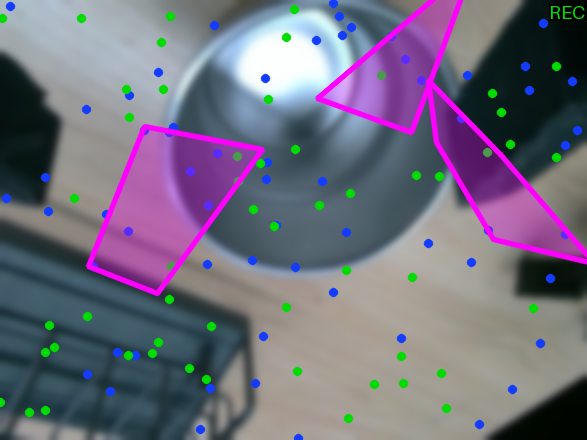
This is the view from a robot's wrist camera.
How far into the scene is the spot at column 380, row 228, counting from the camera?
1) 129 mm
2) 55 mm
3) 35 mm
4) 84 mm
1
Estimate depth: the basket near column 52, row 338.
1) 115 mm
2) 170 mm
2
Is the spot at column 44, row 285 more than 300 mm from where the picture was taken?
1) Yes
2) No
2
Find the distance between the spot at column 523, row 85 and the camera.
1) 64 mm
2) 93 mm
1
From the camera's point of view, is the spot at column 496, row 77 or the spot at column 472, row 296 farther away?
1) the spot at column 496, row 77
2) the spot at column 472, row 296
2
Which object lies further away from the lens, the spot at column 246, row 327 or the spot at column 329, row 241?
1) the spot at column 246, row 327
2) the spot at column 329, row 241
1
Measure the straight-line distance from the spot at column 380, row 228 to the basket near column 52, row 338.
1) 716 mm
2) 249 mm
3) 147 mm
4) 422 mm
3
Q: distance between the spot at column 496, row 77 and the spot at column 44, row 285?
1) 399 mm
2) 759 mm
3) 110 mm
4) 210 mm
4
